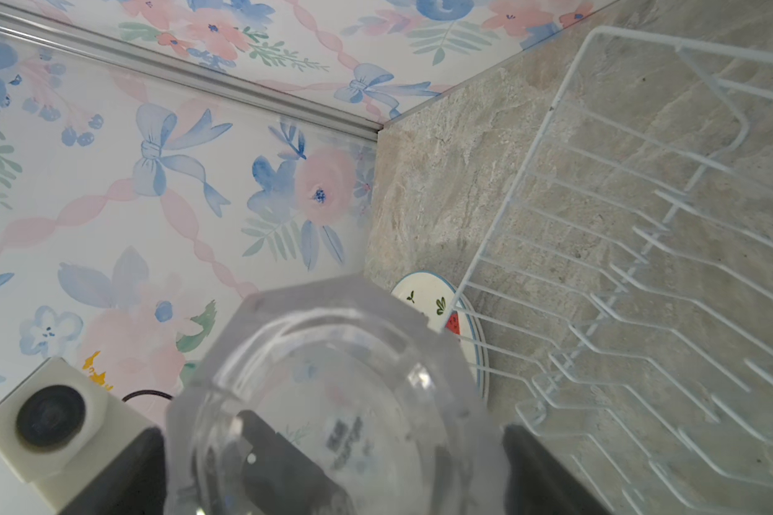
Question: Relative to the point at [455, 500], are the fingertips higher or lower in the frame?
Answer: Higher.

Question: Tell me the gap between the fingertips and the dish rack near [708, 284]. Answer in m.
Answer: About 0.338 m.

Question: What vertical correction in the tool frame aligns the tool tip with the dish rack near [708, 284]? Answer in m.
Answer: Down by 0.088 m.

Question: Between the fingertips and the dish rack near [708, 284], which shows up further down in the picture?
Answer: The fingertips.

